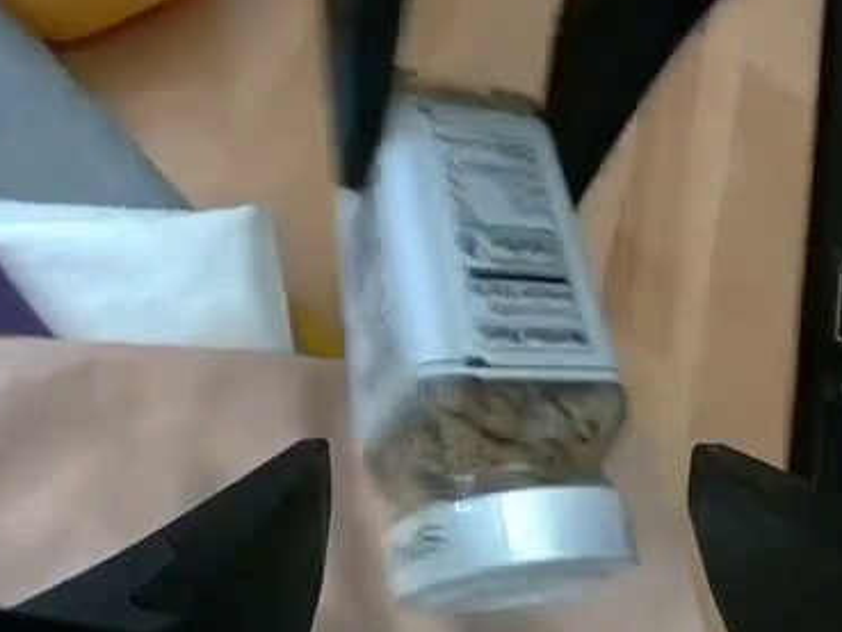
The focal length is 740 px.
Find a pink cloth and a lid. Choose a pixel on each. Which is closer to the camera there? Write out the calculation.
Pink cloth: at (60, 441), depth ~ 17.9 cm
Lid: at (505, 551), depth ~ 11.4 cm
Depths: 11.4 < 17.9
Closer to the camera: lid
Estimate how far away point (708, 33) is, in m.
0.36
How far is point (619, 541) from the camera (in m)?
0.12
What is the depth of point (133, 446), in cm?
18.5
